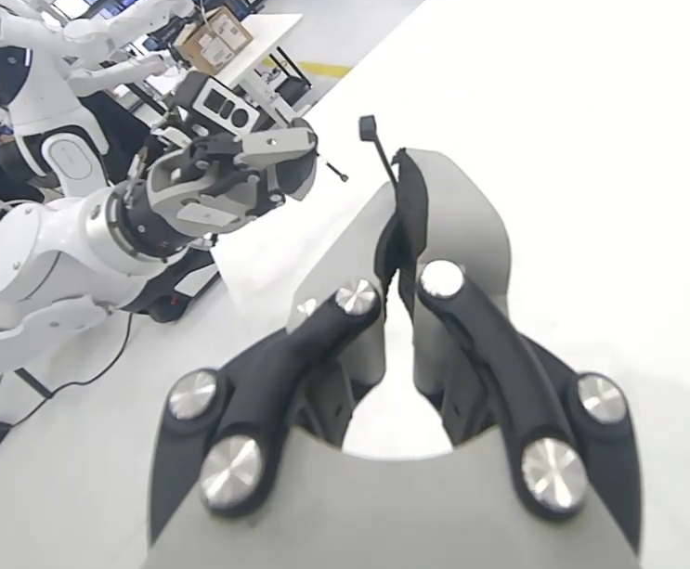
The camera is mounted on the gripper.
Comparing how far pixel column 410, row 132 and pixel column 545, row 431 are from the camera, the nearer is pixel column 545, row 431.
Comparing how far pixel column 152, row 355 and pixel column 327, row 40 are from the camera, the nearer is pixel column 152, row 355.
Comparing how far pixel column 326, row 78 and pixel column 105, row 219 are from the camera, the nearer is pixel column 105, row 219.
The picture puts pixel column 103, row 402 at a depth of 6.4 feet.
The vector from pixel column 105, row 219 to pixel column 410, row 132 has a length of 1.0 feet.
